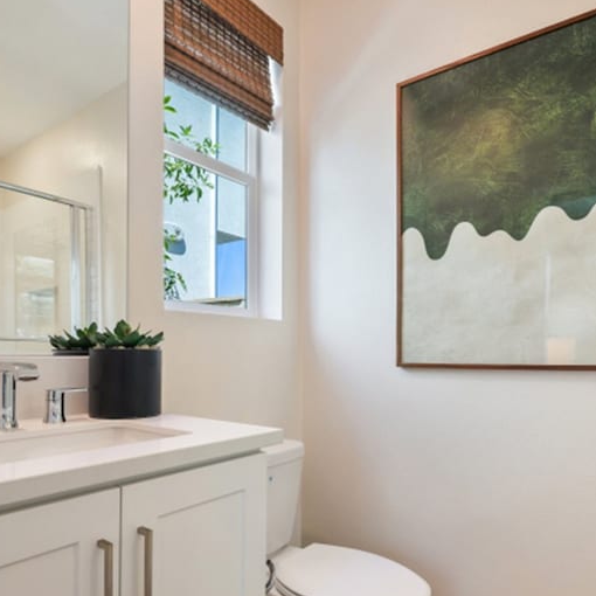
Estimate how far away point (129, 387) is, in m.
1.146
